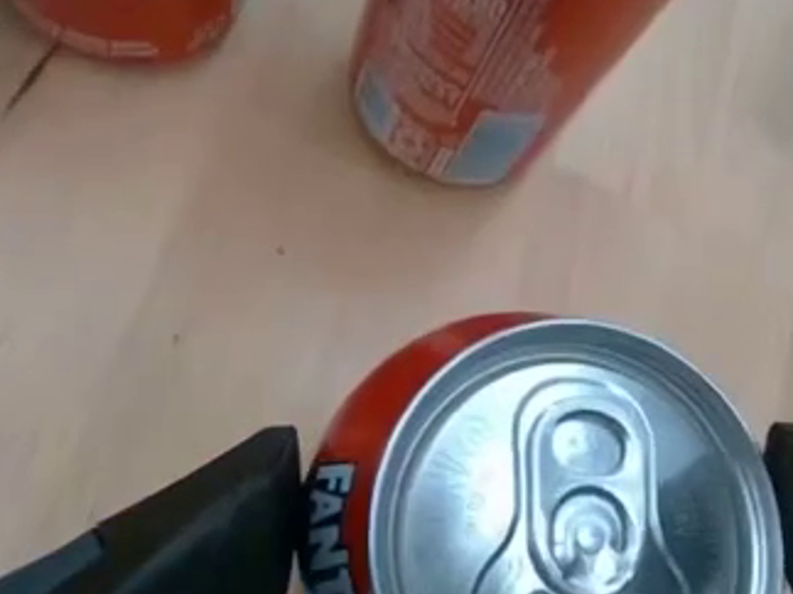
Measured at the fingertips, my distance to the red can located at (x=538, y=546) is 2.2 cm.
